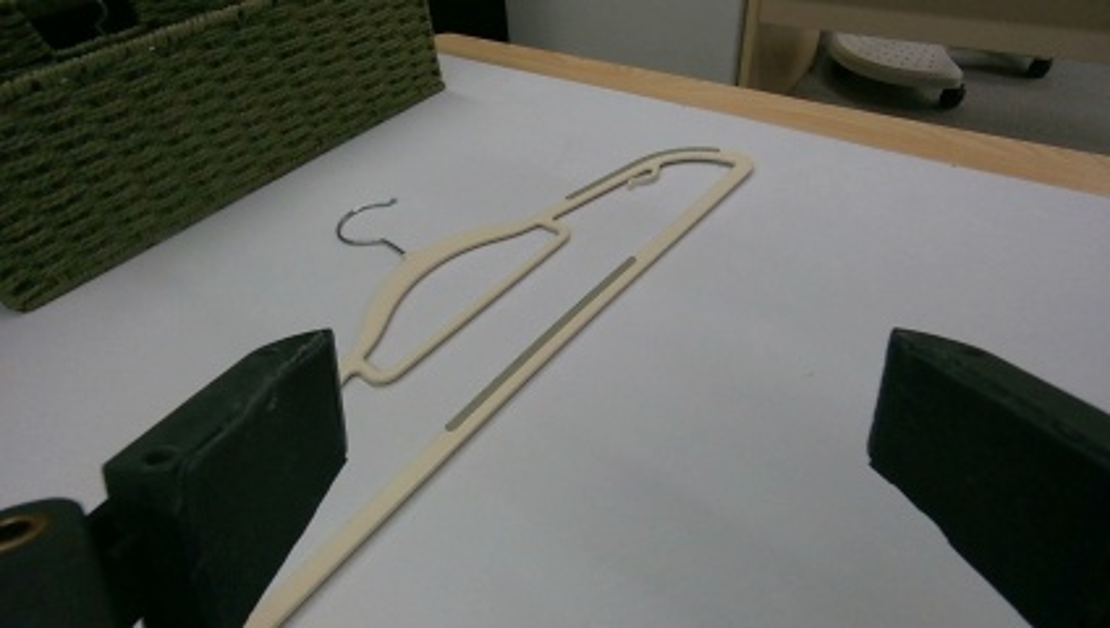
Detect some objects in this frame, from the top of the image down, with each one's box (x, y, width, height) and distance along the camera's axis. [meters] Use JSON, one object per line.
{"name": "green woven basket", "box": [0, 0, 442, 311], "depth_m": 0.359}
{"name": "beige clothes hanger", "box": [246, 149, 508, 479], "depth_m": 0.212}

